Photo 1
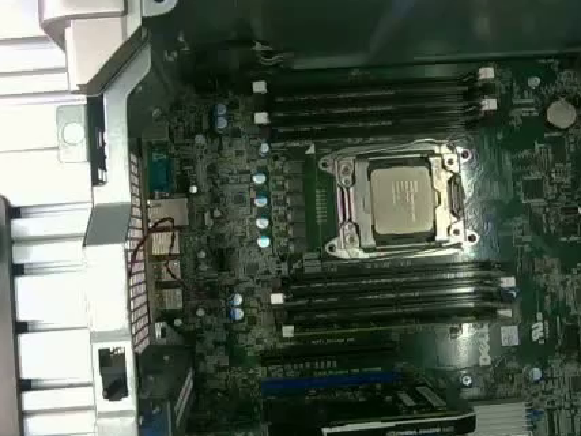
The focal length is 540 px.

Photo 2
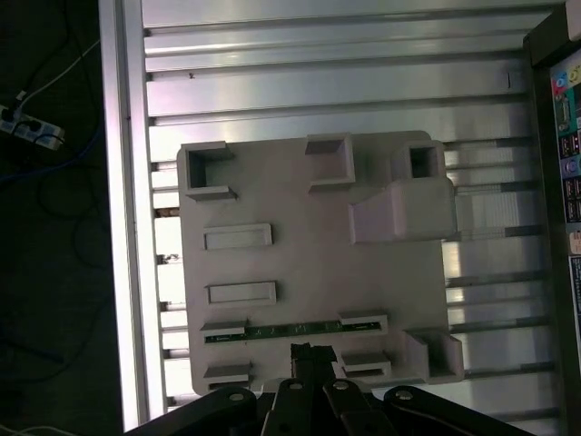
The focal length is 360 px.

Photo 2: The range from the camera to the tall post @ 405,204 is 16.4 cm.
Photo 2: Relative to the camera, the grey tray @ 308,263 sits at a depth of 29.9 cm.
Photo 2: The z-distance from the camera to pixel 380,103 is 31.4 cm.
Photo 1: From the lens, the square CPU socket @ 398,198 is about 35.7 cm away.
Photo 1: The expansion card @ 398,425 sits 28.8 cm from the camera.
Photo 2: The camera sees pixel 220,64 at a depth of 31.4 cm.
